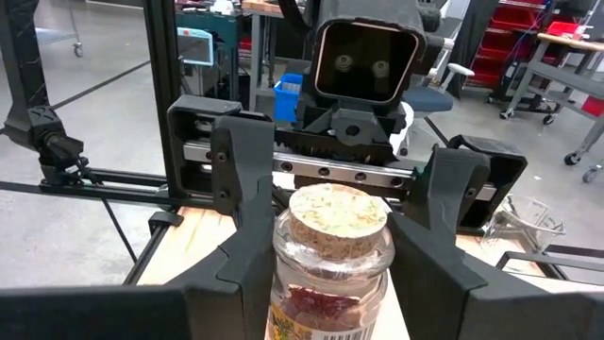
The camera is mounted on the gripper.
Prompt: From the tiny jar at pixel (x=334, y=256), in which camera directions and by how much does the cork at pixel (x=338, y=216) lie? Left/right, up/down, forward/back please.
Response: 0 centimetres right / 1 centimetre up / 0 centimetres forward.

Prompt: Would the cork be narrow enough to fit between fingers spread 4.3 centimetres apart?
Response: Yep.

